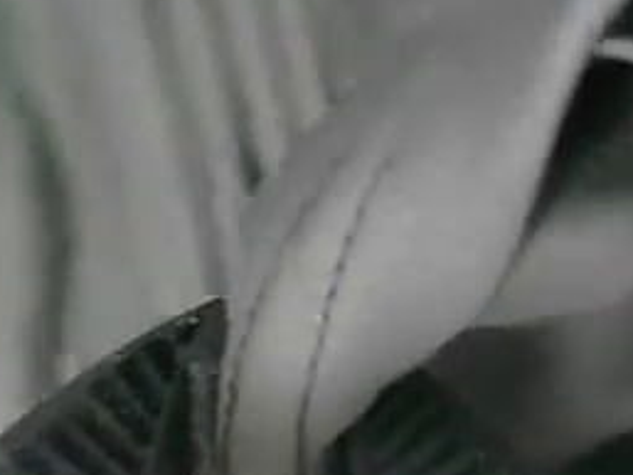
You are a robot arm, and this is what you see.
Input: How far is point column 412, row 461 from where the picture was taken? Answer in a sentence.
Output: The camera is separated from point column 412, row 461 by 0.106 meters.
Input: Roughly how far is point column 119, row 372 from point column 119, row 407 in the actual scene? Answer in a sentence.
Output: Point column 119, row 407 lies at a distance from point column 119, row 372 of about 0.006 meters.
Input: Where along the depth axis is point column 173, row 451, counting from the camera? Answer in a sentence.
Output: Relative to the camera, point column 173, row 451 sits at a depth of 0.111 meters.
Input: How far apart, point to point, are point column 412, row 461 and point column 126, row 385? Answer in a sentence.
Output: The direct distance between point column 412, row 461 and point column 126, row 385 works out to 0.031 meters.
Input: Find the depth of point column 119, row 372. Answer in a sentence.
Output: The range from the camera to point column 119, row 372 is 0.118 meters.
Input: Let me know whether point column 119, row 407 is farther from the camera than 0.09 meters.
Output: yes
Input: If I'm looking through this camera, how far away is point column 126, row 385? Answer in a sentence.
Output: In this image, the depth of point column 126, row 385 is roughly 0.117 meters.
